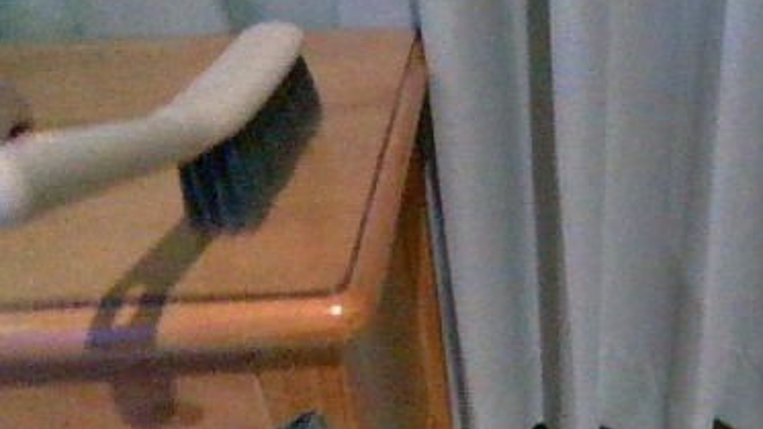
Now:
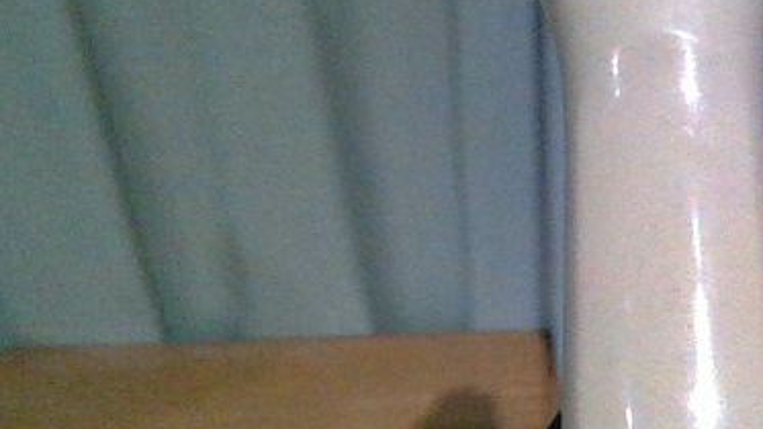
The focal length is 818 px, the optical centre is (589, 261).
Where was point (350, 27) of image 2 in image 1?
out of view
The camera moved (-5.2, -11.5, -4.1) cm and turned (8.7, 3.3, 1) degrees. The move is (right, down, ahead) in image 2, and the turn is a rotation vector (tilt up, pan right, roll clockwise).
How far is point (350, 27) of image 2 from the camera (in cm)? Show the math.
Match in image 1: out of view, so can't triangulate
Depth ≈ 61.7 cm
